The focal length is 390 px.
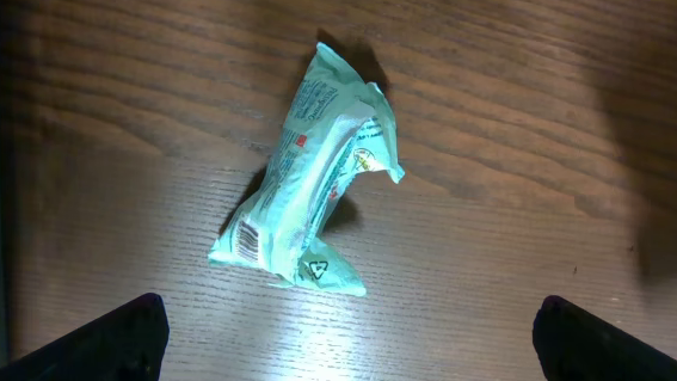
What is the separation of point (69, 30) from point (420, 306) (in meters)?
0.243

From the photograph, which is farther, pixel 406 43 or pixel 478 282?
pixel 478 282

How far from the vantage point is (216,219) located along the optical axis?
0.219m

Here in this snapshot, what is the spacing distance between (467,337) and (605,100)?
6.55 inches

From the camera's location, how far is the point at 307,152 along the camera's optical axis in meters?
0.170

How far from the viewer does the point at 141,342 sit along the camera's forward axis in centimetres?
9.0

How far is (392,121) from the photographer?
0.606ft

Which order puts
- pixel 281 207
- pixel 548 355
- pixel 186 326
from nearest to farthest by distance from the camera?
pixel 548 355
pixel 281 207
pixel 186 326

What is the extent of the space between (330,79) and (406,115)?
2.01 inches

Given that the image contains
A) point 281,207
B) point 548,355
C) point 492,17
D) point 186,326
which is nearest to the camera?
point 548,355

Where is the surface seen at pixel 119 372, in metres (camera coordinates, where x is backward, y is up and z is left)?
(-0.083, -0.038, 0.046)

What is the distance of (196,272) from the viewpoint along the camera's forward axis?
226 mm

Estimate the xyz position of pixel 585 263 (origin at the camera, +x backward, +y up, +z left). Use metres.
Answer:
(-0.242, -0.046, -0.158)

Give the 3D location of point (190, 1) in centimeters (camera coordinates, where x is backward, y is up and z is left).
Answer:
(-19.0, 9.3, 7.3)

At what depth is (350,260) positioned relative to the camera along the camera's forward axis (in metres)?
0.231

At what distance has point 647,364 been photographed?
6.2 cm

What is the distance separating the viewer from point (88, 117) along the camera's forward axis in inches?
7.90

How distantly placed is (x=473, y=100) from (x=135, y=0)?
181mm

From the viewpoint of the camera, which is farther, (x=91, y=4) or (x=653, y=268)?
(x=653, y=268)

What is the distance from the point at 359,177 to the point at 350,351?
113 mm

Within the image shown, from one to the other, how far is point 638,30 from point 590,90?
0.041m

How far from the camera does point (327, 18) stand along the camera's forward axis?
196mm

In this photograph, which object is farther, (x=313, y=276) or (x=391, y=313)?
(x=391, y=313)
